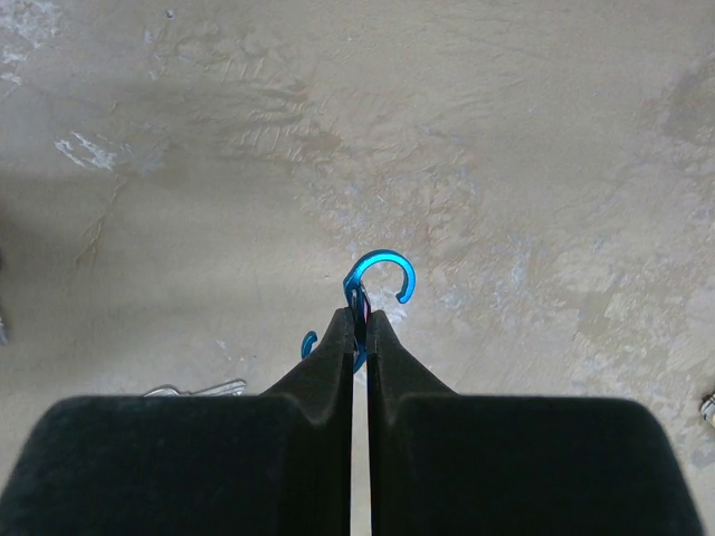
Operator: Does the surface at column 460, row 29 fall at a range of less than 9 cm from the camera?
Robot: no
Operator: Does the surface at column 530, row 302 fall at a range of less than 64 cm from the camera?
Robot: yes
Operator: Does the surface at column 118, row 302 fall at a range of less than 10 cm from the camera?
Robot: no
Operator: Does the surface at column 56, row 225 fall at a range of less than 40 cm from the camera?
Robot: yes
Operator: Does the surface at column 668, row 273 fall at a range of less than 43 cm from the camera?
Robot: yes
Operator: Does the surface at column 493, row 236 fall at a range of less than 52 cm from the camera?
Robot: yes
